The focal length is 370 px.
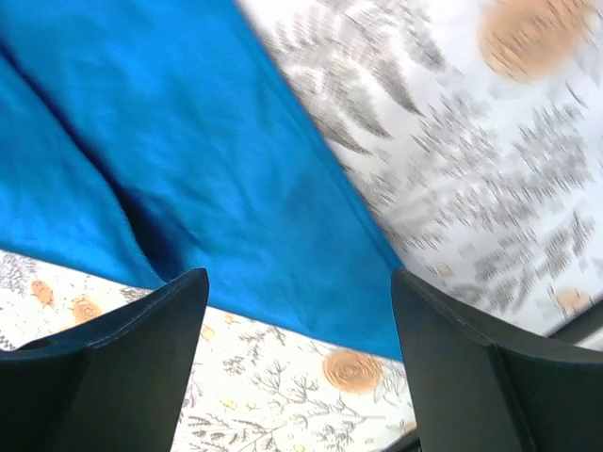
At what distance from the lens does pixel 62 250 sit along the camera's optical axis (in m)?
0.245

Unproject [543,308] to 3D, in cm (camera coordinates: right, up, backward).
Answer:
(13.6, -4.4, -20.6)

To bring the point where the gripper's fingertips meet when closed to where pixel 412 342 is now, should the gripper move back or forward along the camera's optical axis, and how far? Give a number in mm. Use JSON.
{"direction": "back", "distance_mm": 28}

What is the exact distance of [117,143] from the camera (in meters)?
0.214

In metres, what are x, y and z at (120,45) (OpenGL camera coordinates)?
(-0.095, 0.096, -0.191)

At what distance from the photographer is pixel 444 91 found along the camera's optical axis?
0.173m

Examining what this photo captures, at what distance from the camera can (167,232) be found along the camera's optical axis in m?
0.232

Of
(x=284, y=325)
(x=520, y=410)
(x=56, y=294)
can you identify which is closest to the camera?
(x=520, y=410)

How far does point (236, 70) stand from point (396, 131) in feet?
0.279

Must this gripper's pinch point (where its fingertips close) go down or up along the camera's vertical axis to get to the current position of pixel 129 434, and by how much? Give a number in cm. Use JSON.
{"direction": "down", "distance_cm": 2.7}

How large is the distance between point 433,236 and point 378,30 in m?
0.108

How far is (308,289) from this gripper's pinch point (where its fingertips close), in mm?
76

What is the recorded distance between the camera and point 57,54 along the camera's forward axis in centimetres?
20.1

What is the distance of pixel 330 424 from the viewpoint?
27.6cm

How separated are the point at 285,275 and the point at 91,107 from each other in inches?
5.82

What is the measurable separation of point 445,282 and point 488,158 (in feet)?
0.240

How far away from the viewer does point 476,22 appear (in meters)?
0.159

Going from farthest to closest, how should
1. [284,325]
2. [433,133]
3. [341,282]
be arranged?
[284,325] > [341,282] > [433,133]

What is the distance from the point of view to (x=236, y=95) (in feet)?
0.618

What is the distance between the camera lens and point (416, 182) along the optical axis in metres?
0.192

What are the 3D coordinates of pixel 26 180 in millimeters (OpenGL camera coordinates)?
(-178, 32, -236)

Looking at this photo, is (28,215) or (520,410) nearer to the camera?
(520,410)

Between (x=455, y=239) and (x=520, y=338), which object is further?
(x=455, y=239)

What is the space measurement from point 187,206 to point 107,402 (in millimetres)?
160

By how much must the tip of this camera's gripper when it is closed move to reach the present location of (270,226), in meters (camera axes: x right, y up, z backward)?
(-0.017, 0.021, -0.067)

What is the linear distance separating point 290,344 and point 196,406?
0.112 meters
